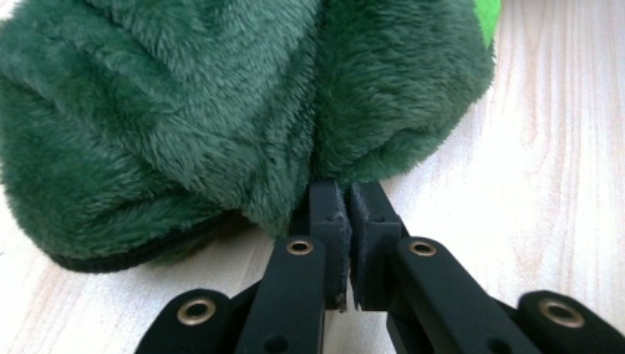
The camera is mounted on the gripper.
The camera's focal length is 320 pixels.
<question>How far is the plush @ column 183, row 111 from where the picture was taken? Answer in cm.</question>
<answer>Maybe 8cm.</answer>
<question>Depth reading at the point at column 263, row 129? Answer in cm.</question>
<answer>It's roughly 7cm from the lens.</answer>
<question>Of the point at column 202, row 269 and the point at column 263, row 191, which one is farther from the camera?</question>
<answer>The point at column 202, row 269 sits farther back.</answer>
